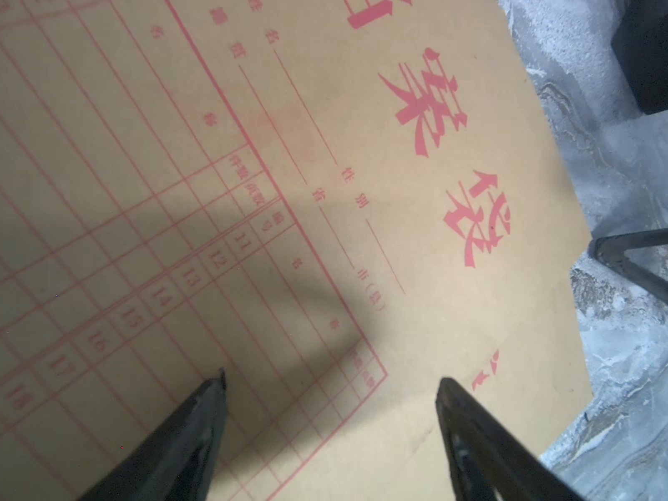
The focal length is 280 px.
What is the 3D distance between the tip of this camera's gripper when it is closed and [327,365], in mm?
19

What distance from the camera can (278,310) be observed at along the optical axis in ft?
0.35

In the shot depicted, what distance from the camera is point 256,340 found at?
103 millimetres

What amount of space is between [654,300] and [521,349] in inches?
7.05

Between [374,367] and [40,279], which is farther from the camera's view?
[374,367]

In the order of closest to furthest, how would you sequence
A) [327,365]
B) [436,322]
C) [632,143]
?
[327,365] < [436,322] < [632,143]

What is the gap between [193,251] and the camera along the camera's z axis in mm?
94

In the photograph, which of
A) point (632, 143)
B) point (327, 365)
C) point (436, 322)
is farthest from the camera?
point (632, 143)

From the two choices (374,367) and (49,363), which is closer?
(49,363)

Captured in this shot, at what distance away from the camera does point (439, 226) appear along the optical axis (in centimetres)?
13.5

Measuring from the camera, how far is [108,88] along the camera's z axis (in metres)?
0.08

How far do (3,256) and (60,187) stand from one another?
0.86 inches

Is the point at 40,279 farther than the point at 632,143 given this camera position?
No

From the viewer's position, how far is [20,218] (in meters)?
0.07

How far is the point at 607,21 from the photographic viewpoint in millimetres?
203

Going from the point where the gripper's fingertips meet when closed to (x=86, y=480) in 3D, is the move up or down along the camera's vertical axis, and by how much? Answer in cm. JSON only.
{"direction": "down", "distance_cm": 1.7}

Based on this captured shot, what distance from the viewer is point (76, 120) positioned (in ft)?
0.26

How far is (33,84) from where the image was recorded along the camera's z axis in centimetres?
7.5

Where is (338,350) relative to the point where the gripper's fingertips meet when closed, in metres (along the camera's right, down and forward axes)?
(0.003, -0.007, 0.020)

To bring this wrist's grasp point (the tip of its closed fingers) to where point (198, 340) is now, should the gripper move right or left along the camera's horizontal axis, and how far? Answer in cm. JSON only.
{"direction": "left", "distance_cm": 4.5}

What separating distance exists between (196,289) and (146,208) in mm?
29

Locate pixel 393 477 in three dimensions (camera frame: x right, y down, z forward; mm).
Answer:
(27, 96, 132)

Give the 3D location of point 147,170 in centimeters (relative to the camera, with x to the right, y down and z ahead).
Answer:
(-5.9, -2.4, 8.7)

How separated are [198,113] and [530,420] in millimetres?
222

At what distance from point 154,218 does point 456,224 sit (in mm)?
128

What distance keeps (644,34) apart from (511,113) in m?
0.14

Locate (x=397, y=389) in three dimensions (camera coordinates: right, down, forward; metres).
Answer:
(0.029, 0.059, 0.130)
